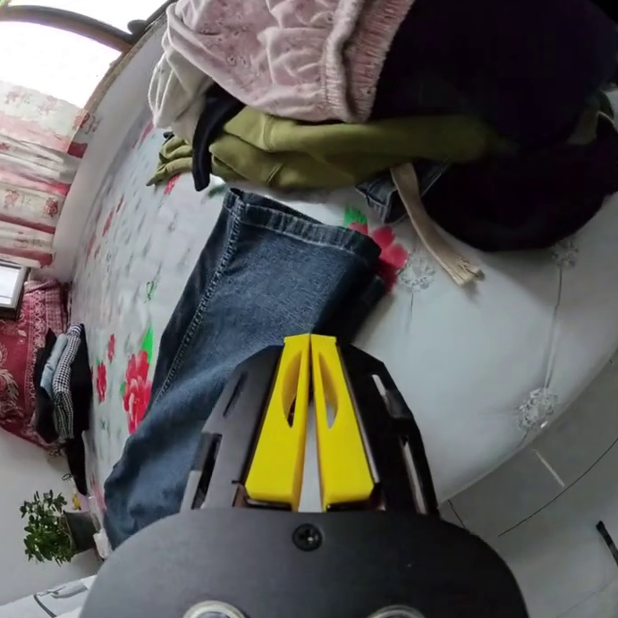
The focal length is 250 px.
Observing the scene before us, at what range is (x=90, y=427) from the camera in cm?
65.7

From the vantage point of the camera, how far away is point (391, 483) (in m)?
0.05

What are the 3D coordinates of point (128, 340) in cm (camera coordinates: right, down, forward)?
(-40.4, 5.8, 47.4)

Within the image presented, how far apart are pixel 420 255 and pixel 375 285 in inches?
1.75

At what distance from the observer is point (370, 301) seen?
0.19 m

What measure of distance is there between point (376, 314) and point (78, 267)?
6.510 feet

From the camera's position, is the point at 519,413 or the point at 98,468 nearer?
the point at 519,413

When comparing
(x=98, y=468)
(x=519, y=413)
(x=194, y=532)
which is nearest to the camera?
(x=194, y=532)

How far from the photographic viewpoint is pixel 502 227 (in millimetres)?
133

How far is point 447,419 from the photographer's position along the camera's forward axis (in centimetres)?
14.9

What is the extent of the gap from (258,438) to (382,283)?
152 mm

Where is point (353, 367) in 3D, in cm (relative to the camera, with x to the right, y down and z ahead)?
(1.8, 2.3, 9.6)

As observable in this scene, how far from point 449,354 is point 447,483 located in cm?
9.4

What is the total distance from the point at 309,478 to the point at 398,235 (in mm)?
221

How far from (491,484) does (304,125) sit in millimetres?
297

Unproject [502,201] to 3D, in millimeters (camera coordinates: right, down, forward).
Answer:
(126, -75, 131)

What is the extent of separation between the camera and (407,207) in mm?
174

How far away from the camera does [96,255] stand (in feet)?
3.09

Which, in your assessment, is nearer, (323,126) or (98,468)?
(323,126)

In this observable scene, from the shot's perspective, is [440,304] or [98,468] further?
[98,468]

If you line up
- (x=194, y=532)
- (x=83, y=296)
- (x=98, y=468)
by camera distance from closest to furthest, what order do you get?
(x=194, y=532), (x=98, y=468), (x=83, y=296)

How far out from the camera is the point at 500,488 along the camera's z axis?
116mm

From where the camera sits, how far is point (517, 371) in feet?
0.43
